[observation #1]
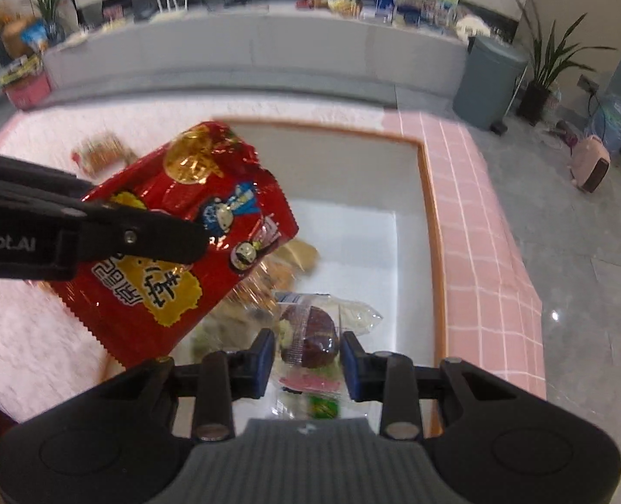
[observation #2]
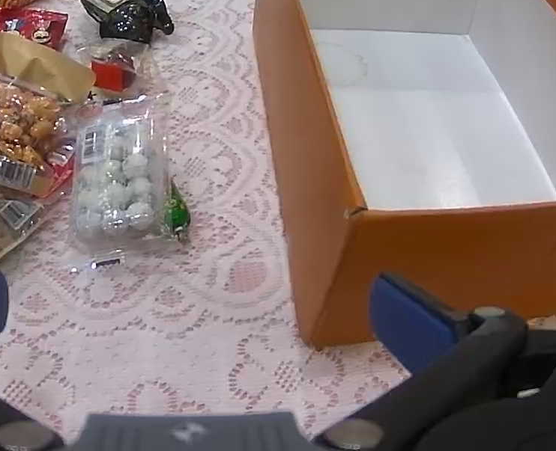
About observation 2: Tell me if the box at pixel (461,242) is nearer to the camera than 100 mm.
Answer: Nope.
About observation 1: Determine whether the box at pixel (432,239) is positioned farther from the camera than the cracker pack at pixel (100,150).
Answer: Nope.
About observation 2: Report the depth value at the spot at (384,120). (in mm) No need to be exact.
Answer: It's roughly 409 mm from the lens.
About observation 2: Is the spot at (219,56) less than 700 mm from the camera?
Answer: Yep.
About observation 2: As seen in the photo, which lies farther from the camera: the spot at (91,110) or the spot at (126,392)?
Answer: The spot at (91,110) is the more distant one.
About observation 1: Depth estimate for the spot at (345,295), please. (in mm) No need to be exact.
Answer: It's about 321 mm away.
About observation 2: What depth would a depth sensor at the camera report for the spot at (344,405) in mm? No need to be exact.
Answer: 277 mm or so.
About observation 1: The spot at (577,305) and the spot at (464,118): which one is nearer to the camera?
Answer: Going with the spot at (577,305).
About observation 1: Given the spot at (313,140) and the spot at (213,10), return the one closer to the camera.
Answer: the spot at (313,140)
